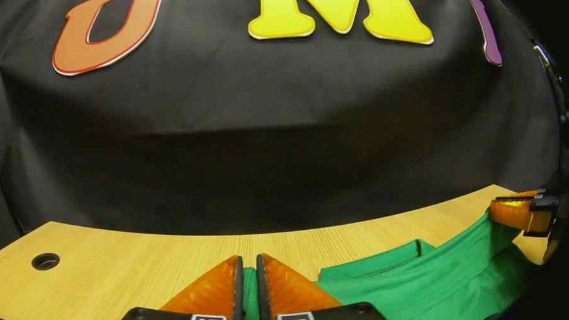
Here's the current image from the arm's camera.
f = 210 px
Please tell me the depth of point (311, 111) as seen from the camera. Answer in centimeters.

Point (311, 111) sits about 21.3 centimeters away.

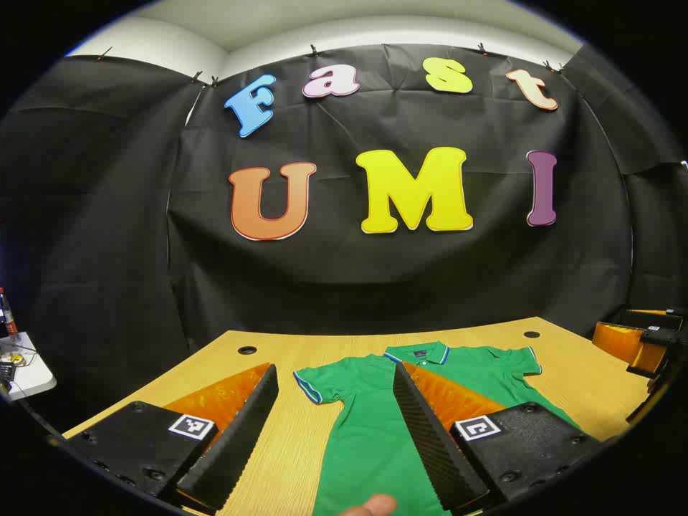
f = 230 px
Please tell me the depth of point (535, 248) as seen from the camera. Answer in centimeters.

Point (535, 248) sits about 56.7 centimeters away.

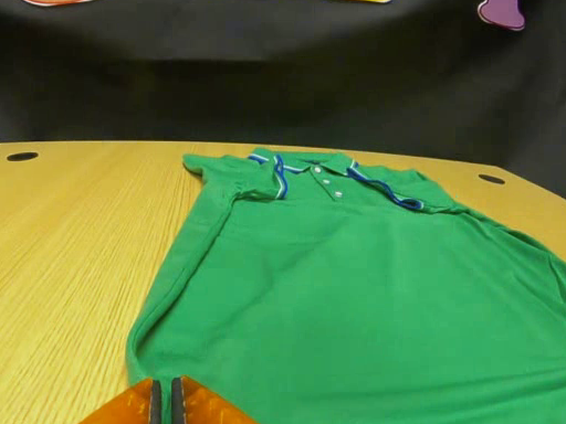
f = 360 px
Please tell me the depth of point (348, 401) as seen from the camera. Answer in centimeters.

Point (348, 401) sits about 14.4 centimeters away.

